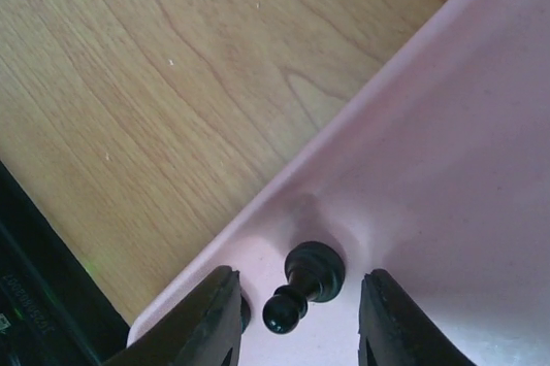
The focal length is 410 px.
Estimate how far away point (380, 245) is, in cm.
9.5
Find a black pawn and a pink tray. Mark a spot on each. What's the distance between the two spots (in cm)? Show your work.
Black pawn: pixel (314, 266), depth ≈ 9.9 cm
Pink tray: pixel (470, 175), depth ≈ 8.2 cm
Difference in the image plane ≈ 3.9 cm
Depth difference = 9.9 - 8.2 = 1.7 cm
Distance = √(difference in the image plane² + depth difference²) = √(3.9² + 1.7²) = 4.3 cm
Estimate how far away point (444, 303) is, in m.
0.092
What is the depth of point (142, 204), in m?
0.133
